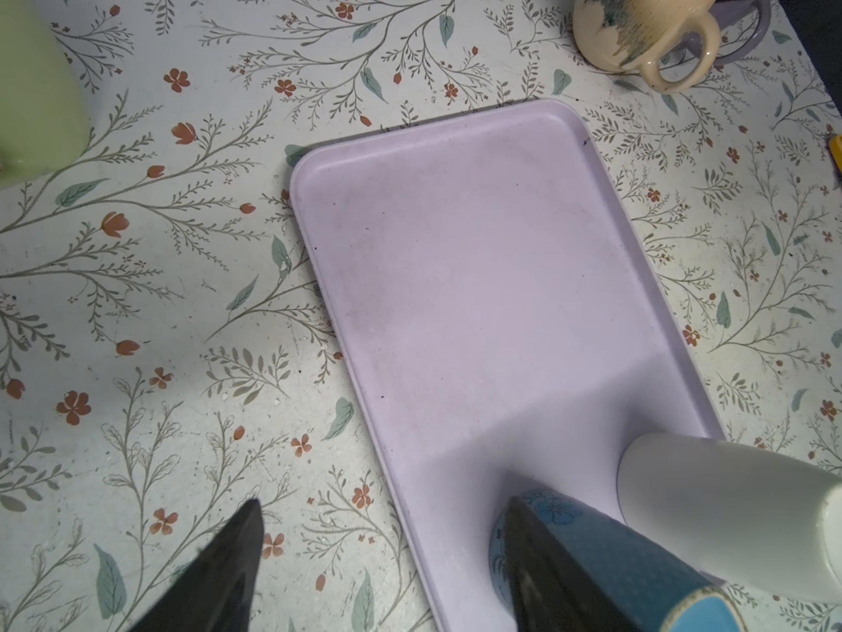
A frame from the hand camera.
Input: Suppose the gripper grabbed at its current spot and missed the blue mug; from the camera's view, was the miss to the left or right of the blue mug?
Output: Left
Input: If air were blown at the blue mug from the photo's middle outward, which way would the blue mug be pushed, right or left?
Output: Right
